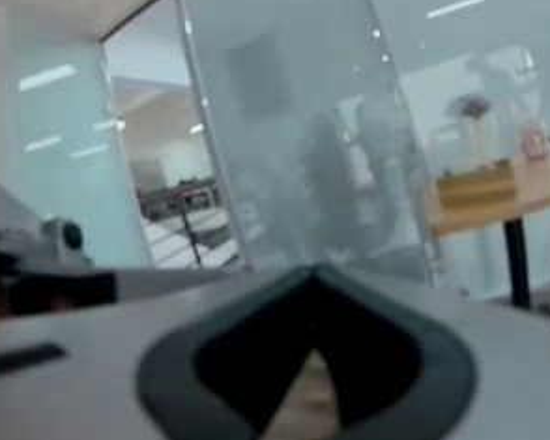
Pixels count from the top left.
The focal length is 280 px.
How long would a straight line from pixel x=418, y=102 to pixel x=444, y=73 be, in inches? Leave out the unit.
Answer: 7
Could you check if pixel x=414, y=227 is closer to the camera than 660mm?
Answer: No.
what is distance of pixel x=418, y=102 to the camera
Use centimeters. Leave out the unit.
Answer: 109
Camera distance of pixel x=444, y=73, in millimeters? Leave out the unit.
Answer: 998
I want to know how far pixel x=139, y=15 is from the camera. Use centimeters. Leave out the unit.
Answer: 170
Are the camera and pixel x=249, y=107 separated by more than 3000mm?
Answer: No.
